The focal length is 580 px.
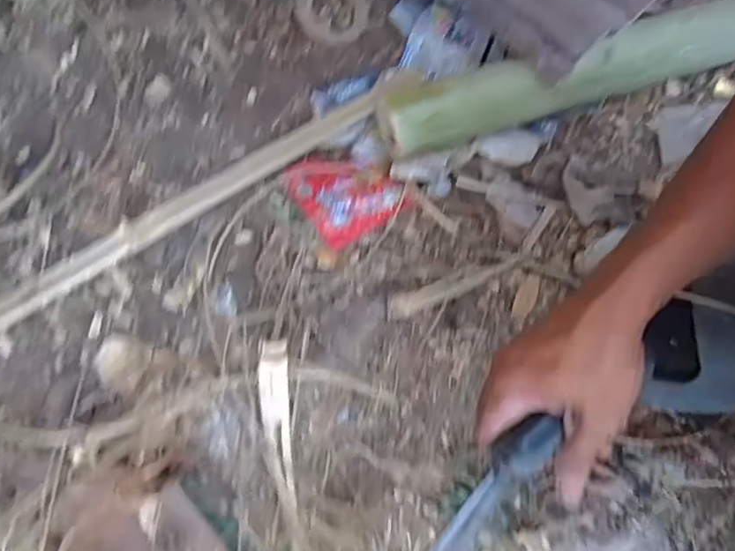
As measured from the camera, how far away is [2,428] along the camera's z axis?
18.25 inches

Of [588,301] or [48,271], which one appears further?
[48,271]

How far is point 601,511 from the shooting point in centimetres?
45.6

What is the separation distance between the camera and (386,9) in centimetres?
59.4

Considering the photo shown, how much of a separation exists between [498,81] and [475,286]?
0.595ft

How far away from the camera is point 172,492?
1.466 feet

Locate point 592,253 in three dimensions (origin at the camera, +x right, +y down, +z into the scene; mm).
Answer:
(198, -19, 502)

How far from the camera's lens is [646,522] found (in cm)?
45.3

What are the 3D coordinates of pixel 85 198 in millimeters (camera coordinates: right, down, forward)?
(-255, -70, 532)

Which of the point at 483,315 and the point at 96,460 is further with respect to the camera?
the point at 483,315

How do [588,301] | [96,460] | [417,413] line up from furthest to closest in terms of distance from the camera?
[417,413] > [96,460] > [588,301]

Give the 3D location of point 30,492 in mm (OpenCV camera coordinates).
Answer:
(-263, 170, 461)

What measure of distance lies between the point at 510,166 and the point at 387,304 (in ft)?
0.564

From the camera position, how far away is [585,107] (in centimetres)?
54.5

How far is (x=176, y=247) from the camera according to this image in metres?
0.526

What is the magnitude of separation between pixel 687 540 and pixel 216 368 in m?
0.408

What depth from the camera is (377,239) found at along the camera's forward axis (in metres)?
0.541

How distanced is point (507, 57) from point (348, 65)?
159 millimetres

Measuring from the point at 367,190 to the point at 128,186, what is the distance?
0.741 ft

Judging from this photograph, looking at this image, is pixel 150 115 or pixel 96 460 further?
pixel 150 115

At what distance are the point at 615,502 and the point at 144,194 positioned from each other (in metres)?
0.494

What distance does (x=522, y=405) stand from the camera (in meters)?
0.359

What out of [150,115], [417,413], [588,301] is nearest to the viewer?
[588,301]
